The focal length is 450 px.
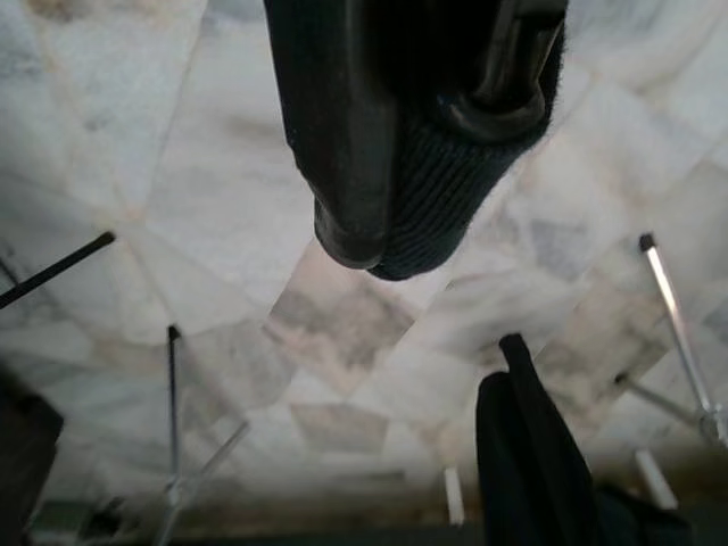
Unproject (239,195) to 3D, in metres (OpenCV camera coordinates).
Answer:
(-0.234, -0.159, 0.848)

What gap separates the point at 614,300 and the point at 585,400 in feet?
1.16

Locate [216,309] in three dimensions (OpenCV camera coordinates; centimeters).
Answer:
(-33.4, 6.6, 102.6)

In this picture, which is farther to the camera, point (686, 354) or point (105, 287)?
point (105, 287)

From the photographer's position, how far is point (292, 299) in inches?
39.41

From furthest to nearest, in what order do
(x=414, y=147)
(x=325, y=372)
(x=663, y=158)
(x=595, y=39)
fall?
(x=325, y=372) → (x=663, y=158) → (x=595, y=39) → (x=414, y=147)

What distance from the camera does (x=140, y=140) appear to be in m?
0.80

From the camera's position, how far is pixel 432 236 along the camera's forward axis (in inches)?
2.91

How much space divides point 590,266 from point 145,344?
1025 mm

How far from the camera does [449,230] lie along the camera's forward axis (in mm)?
74

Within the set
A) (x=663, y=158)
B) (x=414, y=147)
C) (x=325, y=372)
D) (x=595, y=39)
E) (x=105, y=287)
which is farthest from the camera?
(x=325, y=372)

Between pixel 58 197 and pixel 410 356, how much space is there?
81.5cm

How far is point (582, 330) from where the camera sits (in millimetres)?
1038

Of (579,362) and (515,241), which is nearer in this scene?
(515,241)

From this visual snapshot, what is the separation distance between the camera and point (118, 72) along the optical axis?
0.73m

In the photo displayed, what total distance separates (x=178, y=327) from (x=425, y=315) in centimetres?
57.4

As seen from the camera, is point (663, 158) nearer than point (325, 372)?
Yes

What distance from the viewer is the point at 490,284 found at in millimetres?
961

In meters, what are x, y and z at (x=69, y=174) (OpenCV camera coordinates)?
(-0.548, -0.197, 0.840)

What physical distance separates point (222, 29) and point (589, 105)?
595 mm

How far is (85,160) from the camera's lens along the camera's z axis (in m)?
0.82

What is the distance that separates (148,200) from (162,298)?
0.794 feet

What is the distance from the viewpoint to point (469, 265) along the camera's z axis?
93.1 cm
